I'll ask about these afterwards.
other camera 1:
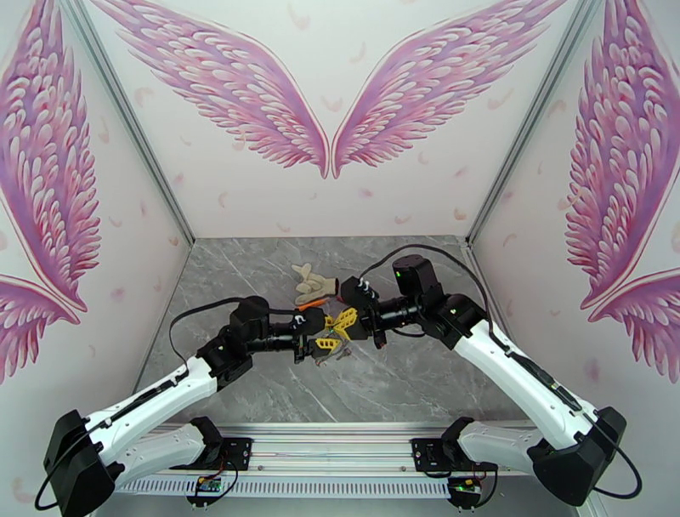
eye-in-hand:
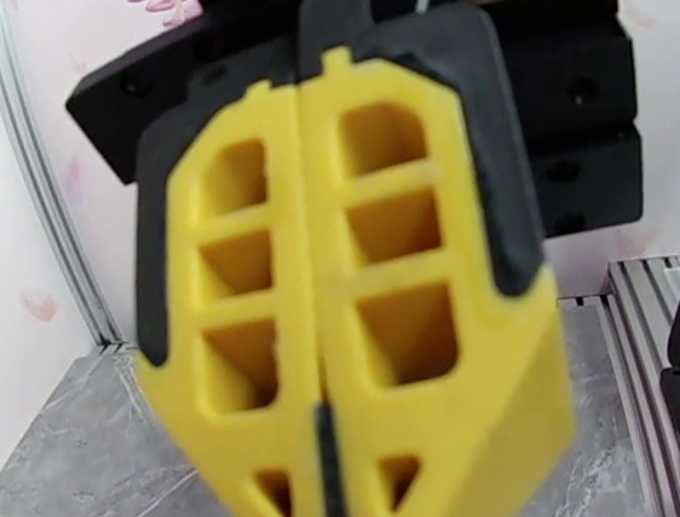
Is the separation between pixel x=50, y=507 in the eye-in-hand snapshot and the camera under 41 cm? No.
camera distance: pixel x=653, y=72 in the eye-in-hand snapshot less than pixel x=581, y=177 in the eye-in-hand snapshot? No.
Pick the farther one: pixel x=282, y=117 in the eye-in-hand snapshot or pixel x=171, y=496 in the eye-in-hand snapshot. Pixel x=171, y=496 in the eye-in-hand snapshot.
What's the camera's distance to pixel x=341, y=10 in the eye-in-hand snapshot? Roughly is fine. Around 8 cm.
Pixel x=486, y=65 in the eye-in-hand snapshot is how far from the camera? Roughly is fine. Around 7 cm.
